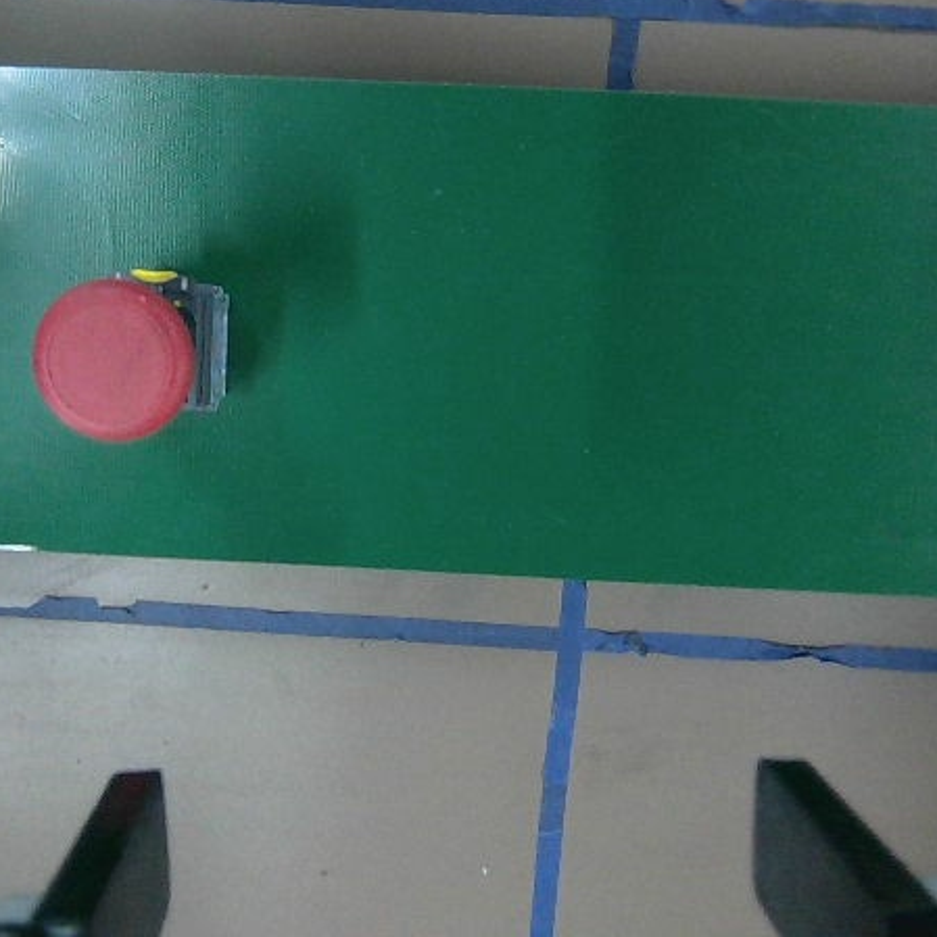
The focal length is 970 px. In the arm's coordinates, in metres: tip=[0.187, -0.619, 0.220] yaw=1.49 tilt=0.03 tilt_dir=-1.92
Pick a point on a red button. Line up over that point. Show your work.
Red button: at (115, 362)
Where the gripper would land: (433, 567)
Error right in the picture ~ -0.078 m
Error up in the picture ~ 0.069 m
Picture right, in the arm's axes = (cos(yaw), sin(yaw)) = (cos(1.49), sin(1.49)) = (0.081, 0.997)
Picture up, in the arm's axes = (-sin(yaw), cos(yaw)) = (-0.997, 0.081)
Move = error right * picture right + error up * picture up = -0.078 * (0.081, 0.997) + 0.069 * (-0.997, 0.081) = (-0.075, -0.072) m
New position = tip + move = (0.187, -0.619) + (-0.075, -0.072) = (0.112, -0.691) m
Length of the move = sqrt((-0.075)**2 + (-0.072)**2) = 0.104 m
Lined up before the move (within 0.02 m)? 0.104 >= 0.02, so no
